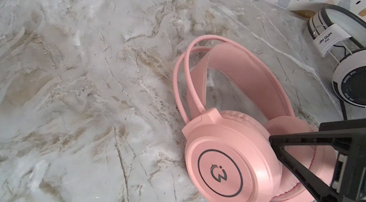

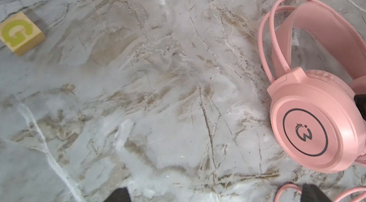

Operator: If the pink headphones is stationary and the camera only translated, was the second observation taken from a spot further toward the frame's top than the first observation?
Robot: No.
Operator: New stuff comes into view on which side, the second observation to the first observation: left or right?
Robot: Right.
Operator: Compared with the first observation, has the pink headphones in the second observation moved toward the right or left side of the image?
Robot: Right.
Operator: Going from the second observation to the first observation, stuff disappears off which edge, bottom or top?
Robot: Bottom.
